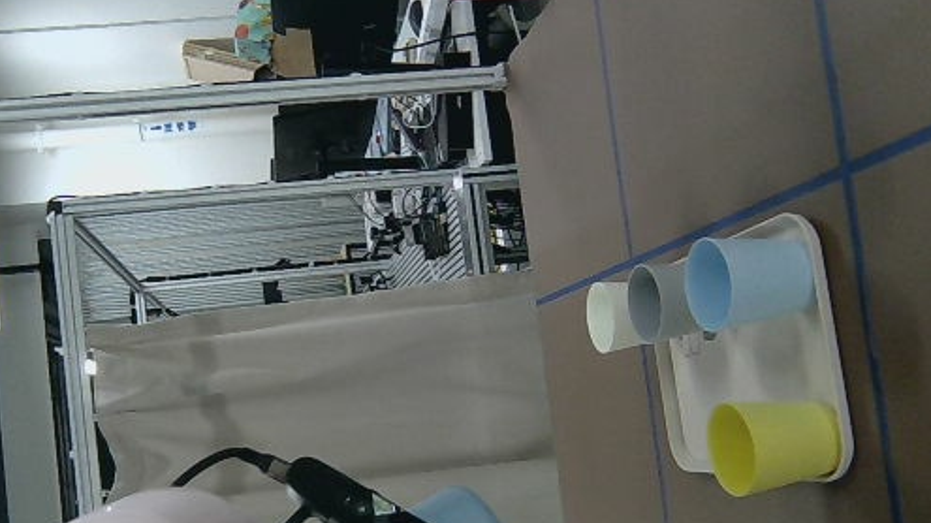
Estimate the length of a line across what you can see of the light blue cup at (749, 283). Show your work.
Actual span ≈ 6.5 cm
Edge pixels: (749, 239), (749, 322)
Apparent span = 322 - 239 = 83 px
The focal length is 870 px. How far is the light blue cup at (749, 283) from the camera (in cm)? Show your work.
Depth = focal length × actual span / apparent span = 870 × 6.5 / 83 = 68.1 cm
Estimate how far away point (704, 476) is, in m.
0.926
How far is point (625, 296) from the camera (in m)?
0.909
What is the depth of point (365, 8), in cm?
217.7
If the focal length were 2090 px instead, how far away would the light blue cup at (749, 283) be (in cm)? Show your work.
Depth = focal length × actual span / apparent span = 2090 × 6.5 / 83 = 163.7 cm
